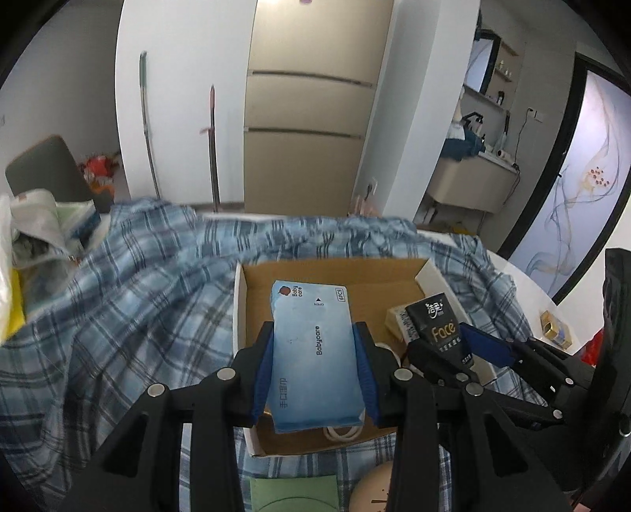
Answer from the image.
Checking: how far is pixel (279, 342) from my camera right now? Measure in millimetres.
104

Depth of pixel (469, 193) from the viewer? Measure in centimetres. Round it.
130

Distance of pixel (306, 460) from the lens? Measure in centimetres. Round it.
15

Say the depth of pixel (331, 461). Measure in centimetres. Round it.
15

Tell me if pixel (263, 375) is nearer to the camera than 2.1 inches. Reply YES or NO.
NO

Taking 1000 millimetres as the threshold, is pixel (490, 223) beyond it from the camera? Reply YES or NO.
YES

